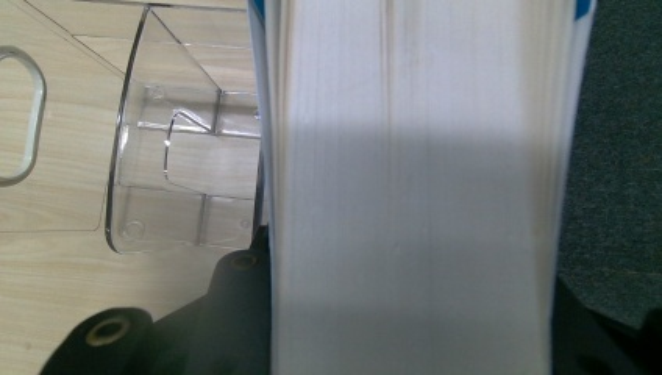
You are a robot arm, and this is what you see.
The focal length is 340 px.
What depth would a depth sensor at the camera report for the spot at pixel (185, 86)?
About 0.313 meters
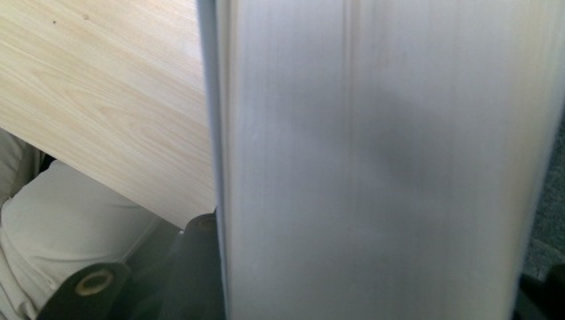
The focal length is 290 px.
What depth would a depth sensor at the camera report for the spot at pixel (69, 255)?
About 0.377 meters
